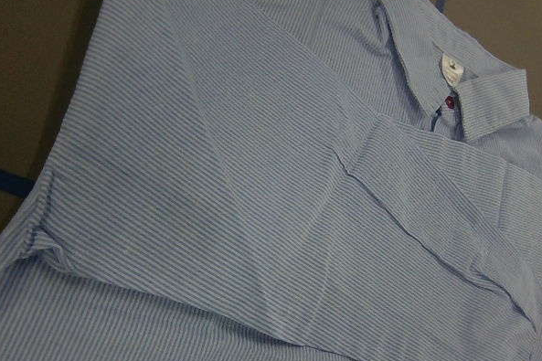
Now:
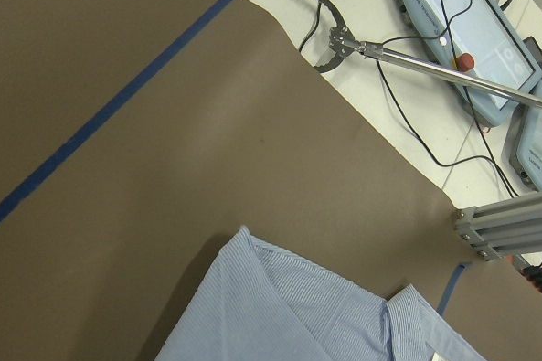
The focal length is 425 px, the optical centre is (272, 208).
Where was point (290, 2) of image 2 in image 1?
out of view
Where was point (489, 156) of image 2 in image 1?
out of view
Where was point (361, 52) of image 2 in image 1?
out of view
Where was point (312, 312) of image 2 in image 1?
[286, 9]
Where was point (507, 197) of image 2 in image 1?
out of view
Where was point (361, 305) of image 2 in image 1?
[346, 0]
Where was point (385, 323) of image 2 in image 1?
[380, 20]
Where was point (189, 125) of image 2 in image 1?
out of view
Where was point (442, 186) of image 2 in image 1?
out of view
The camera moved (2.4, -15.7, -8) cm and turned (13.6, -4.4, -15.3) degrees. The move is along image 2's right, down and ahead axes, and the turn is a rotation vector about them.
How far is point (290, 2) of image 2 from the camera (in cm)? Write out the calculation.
Match in image 1: out of view, so can't triangulate
Estimated depth ≈ 61.8 cm
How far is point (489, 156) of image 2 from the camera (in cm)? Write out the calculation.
Match in image 1: out of view, so can't triangulate
Estimated depth ≈ 74.6 cm
